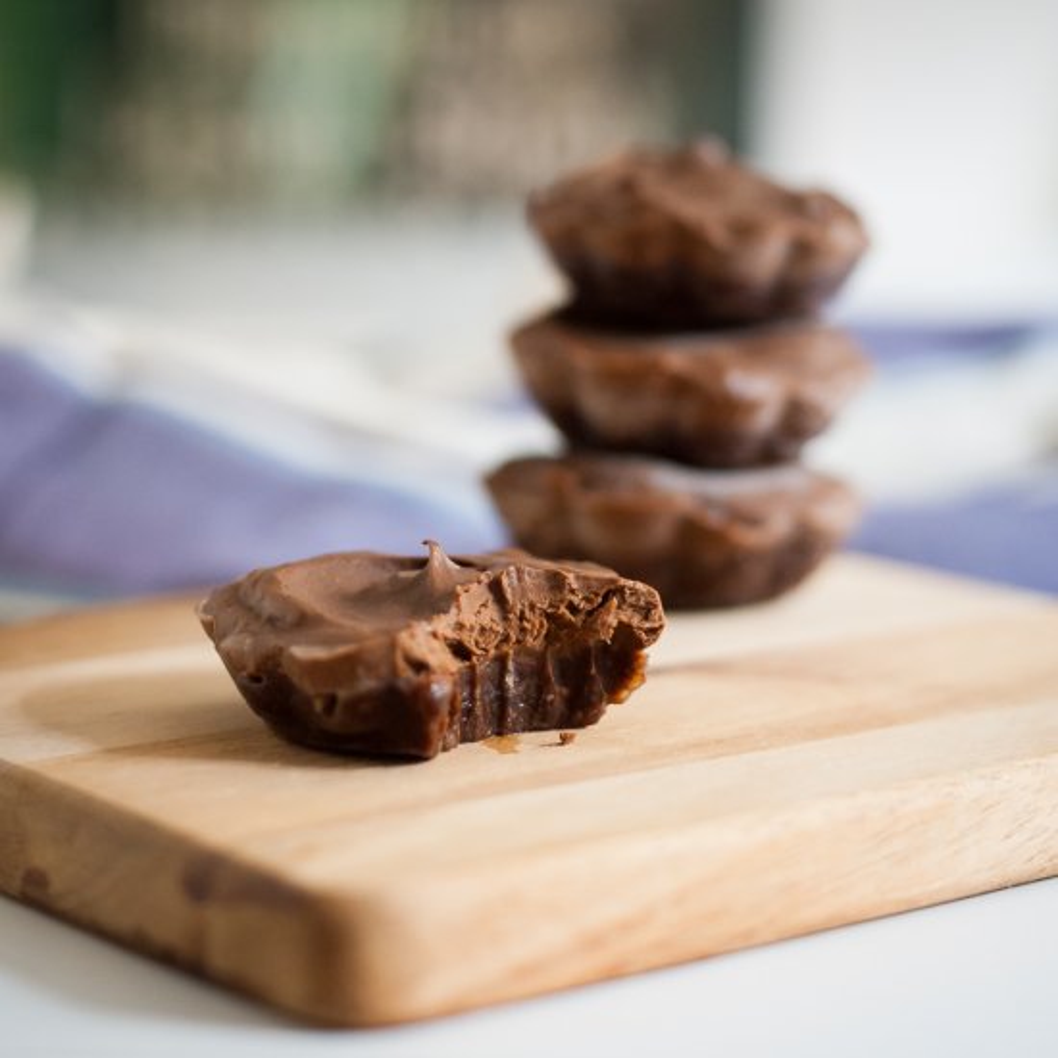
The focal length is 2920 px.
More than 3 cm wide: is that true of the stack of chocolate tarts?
Yes

